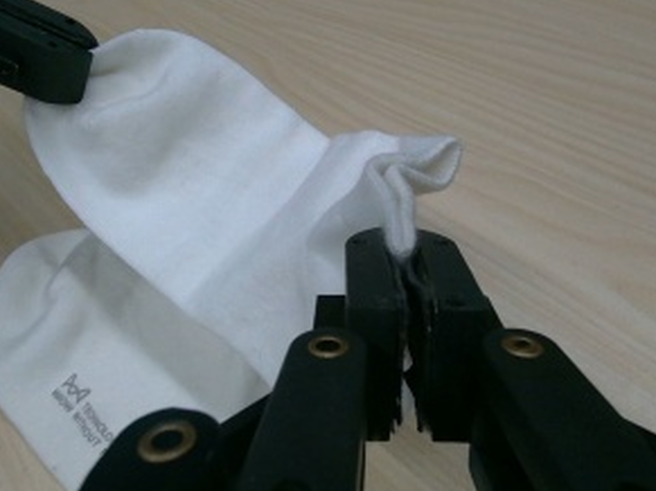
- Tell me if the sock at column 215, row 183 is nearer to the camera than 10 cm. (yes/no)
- no
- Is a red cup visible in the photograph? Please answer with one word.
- No
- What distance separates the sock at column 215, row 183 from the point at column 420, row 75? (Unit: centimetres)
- 14.8 cm
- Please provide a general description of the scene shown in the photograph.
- Two white socks are shown over a pale surface with a wood-grain pattern. A black gripper in the foreground grasps the open end of one sock, while another black device is at its toe end in the upper left. The other sock lies beneath and bears dark printed markings.
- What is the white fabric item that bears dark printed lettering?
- It is a sock.
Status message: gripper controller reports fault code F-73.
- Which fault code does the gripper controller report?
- The gripper controller reports fault code F-73.
